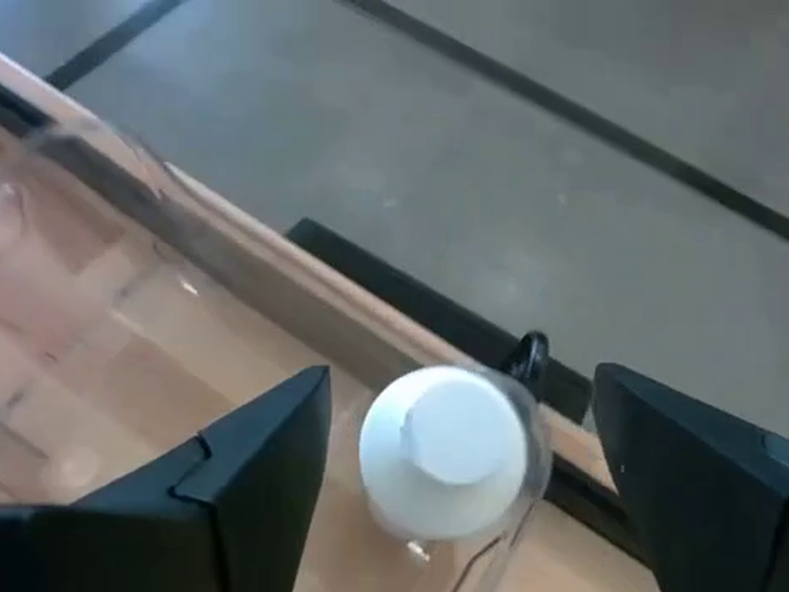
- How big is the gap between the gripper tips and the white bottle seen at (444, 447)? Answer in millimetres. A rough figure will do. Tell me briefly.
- Around 29 mm, I'd say.
